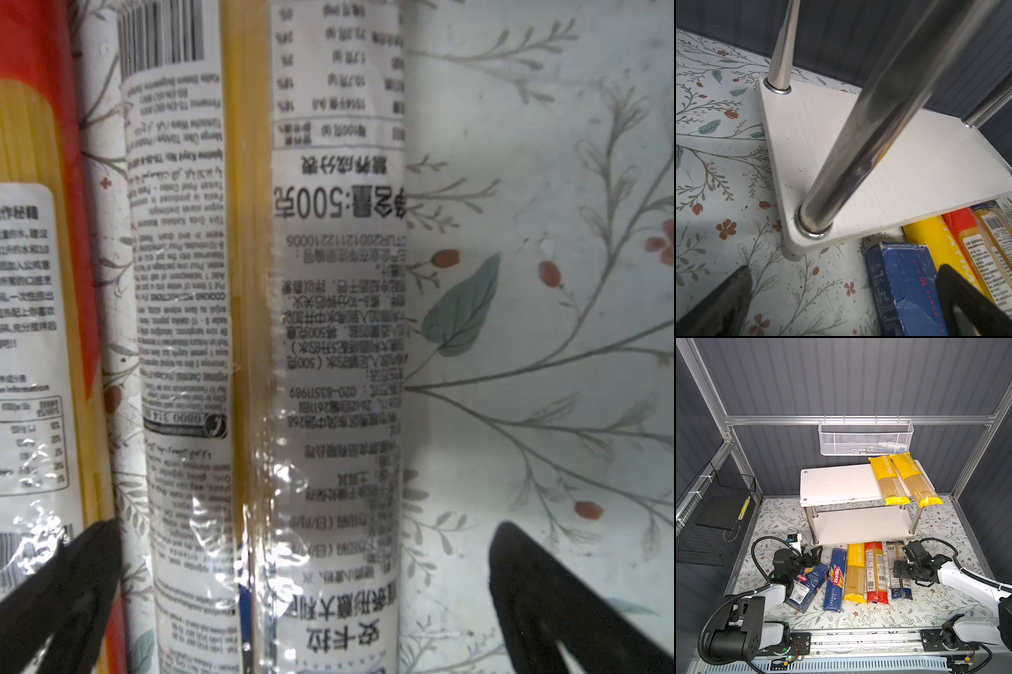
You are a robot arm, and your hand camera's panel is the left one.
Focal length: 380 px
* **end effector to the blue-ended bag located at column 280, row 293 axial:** 3.4 cm
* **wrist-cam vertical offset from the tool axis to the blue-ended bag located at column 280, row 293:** 4.9 cm up
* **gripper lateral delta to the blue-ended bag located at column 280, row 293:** 0.5 cm to the left
